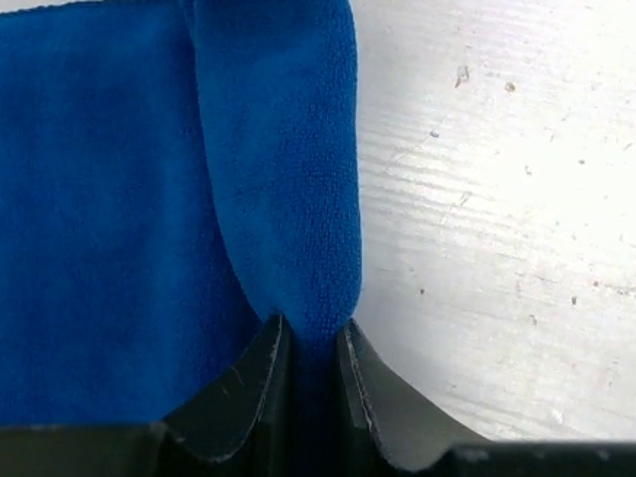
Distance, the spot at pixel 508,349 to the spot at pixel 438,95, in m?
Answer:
Approximately 0.082 meters
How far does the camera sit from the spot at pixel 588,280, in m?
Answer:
Approximately 0.174 meters
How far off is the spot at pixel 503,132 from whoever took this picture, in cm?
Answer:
Approximately 17.8 centimeters
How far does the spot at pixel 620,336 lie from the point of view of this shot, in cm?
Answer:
Approximately 17.2 centimeters
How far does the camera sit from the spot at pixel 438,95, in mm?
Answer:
Approximately 181 millimeters
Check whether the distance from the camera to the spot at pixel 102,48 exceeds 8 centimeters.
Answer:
Yes
